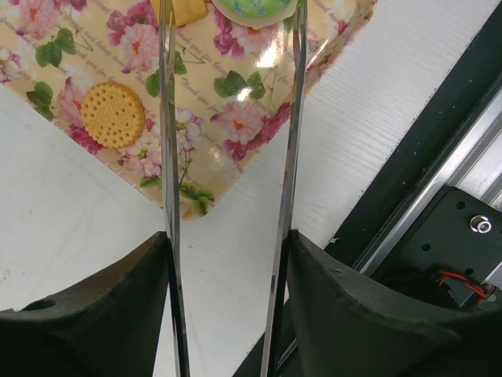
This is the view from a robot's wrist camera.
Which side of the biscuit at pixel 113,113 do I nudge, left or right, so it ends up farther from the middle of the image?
right
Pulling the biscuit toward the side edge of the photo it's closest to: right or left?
left
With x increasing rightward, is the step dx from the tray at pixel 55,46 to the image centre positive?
yes
